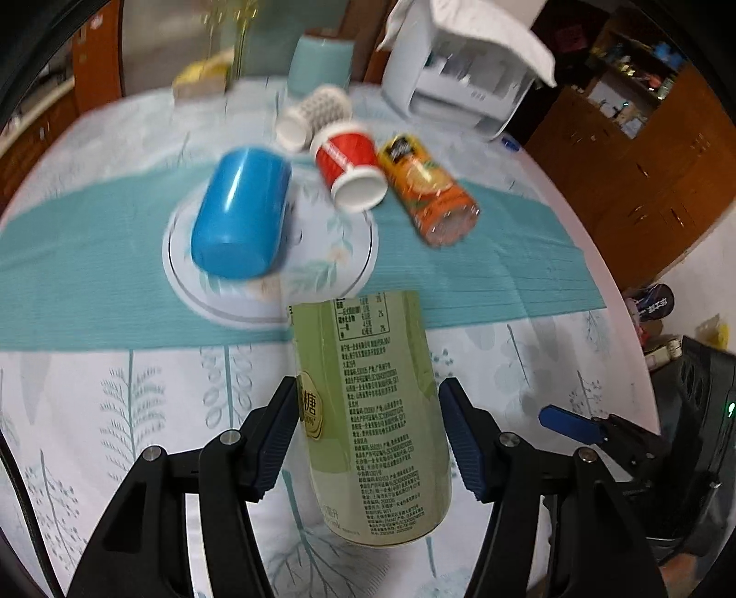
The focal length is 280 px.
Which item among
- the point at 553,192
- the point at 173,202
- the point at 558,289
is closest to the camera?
the point at 173,202

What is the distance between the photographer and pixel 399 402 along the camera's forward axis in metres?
0.091

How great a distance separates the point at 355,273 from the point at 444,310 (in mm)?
86

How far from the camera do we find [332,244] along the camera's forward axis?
248 mm

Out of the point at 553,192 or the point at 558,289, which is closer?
the point at 558,289

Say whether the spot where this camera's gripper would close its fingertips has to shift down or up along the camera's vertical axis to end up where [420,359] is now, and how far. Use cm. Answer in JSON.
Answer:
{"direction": "up", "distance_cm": 1.8}

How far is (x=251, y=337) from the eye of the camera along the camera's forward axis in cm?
19.0

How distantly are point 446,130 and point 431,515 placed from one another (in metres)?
0.596

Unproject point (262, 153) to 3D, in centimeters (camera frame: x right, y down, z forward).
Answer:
(-8.5, -13.0, 19.5)

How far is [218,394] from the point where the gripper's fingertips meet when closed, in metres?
0.106

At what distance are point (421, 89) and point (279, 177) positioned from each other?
350 mm

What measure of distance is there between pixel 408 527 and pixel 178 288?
0.221 meters

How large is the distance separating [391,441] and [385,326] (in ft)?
0.129

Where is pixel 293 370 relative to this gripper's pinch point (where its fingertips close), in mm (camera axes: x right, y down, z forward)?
(-50, 5, 57)

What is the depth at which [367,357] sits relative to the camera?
9.1 centimetres

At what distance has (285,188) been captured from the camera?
0.214 meters

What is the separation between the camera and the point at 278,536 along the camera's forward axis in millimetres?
132

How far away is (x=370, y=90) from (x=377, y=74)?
0.073 metres

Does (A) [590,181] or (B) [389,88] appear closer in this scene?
(B) [389,88]

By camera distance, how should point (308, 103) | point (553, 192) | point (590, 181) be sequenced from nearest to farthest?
point (308, 103) < point (553, 192) < point (590, 181)

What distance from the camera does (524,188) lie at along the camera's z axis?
439 mm

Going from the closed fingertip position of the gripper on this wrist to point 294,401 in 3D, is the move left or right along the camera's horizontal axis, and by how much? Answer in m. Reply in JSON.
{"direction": "left", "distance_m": 0.028}

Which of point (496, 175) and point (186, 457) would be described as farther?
point (496, 175)

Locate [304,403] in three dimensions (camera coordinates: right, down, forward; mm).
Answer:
(-23, 34, 100)

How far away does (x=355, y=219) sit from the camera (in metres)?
0.270

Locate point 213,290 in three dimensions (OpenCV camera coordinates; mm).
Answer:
(-119, -17, 198)

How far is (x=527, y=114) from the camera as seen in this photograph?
1.442m
